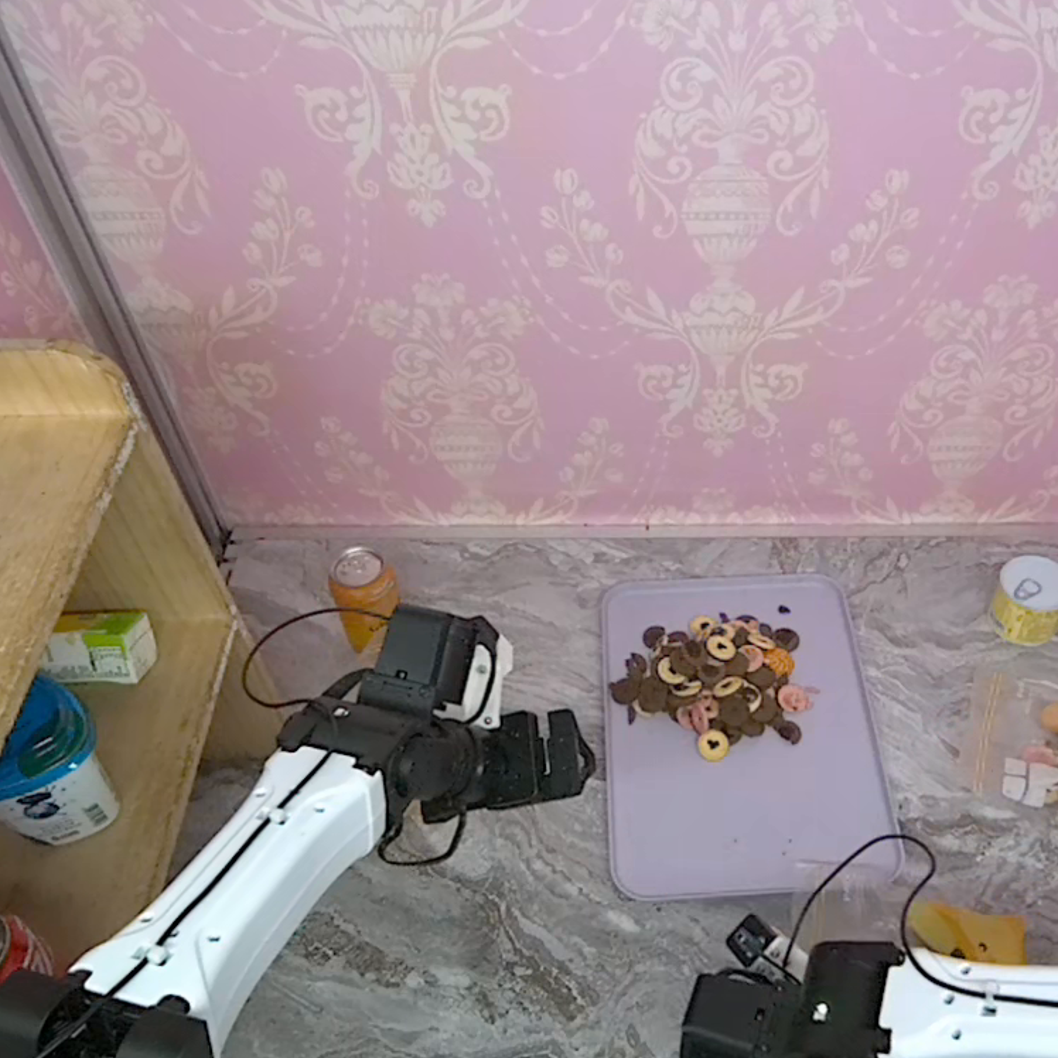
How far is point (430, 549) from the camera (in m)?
1.224
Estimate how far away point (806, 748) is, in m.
1.047
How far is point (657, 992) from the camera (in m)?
0.891
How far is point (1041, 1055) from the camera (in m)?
0.500
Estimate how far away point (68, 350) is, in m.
0.675
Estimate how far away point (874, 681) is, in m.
1.095
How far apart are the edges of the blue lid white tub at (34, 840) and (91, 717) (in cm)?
10.2
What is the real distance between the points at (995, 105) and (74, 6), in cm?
74.9
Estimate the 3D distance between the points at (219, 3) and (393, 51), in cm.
13.4
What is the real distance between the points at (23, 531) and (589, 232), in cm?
55.7
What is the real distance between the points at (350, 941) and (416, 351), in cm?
58.2
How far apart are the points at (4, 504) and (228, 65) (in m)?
0.440
